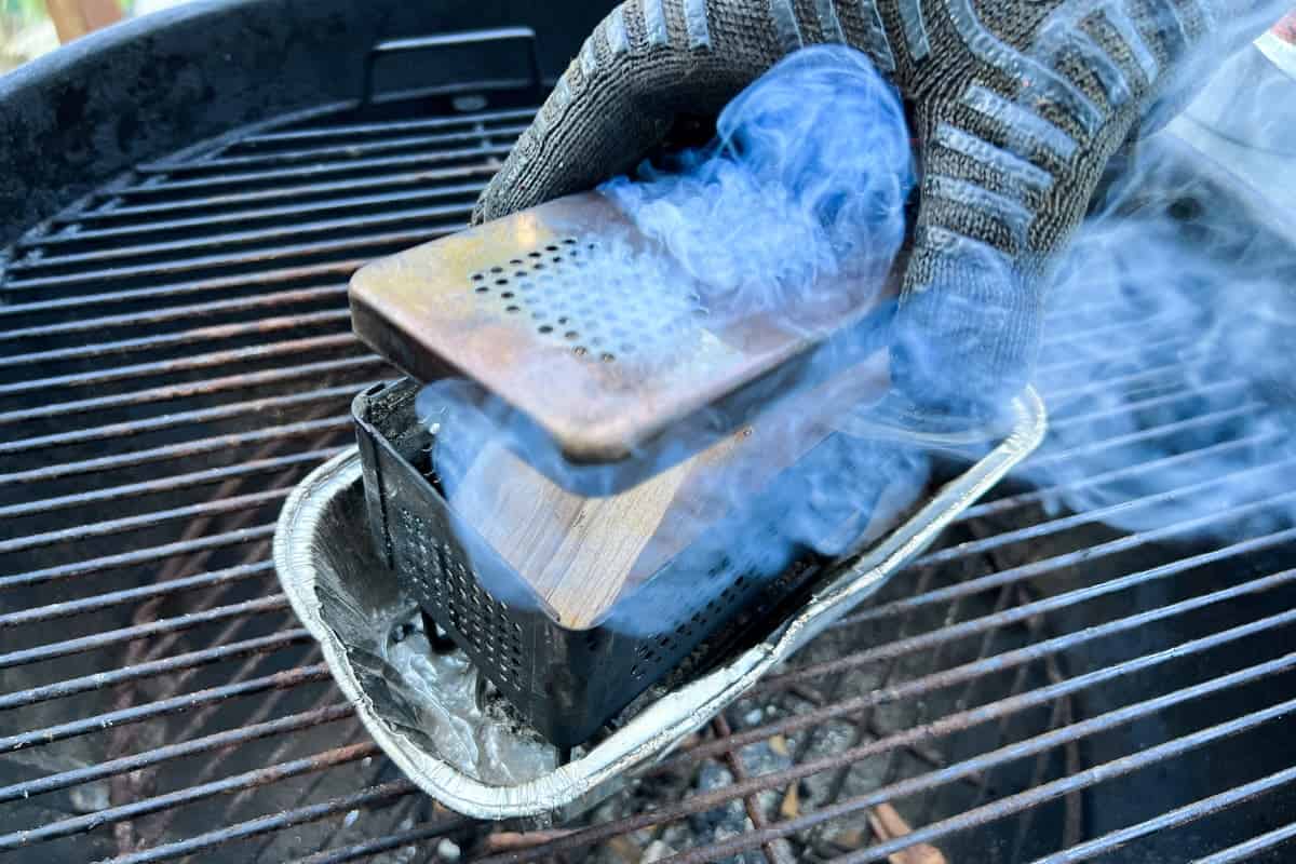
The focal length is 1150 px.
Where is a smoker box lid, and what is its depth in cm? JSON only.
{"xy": [583, 325], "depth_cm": 23.9}
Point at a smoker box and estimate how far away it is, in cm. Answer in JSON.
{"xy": [520, 617], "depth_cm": 25.7}
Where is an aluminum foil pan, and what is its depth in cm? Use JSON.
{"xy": [461, 701], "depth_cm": 31.8}
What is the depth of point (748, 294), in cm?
24.9
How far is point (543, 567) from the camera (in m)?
0.26
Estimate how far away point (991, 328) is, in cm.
26.5
